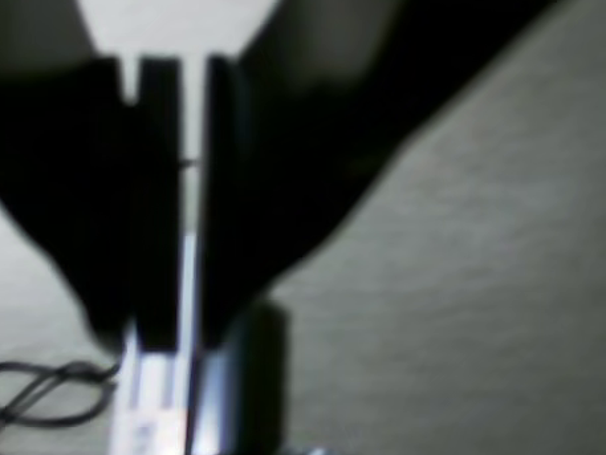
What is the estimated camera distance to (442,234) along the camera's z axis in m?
0.72

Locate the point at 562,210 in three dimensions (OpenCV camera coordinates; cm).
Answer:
(24.8, -1.6, 73.2)

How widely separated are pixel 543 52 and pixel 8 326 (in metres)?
0.69

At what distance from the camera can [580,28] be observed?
0.88m

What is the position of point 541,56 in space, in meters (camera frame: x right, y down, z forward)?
(0.267, -0.194, 0.856)

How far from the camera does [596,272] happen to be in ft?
2.26

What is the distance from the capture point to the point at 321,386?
639 mm

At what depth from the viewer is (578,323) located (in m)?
0.66

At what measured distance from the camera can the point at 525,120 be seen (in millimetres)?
803

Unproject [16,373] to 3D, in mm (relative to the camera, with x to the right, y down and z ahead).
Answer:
(-298, 158, 681)

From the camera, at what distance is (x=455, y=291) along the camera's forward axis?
68.8 centimetres

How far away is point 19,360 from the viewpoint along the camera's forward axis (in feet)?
2.27

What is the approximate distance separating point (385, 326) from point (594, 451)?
175 millimetres

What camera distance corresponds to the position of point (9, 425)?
64.8cm
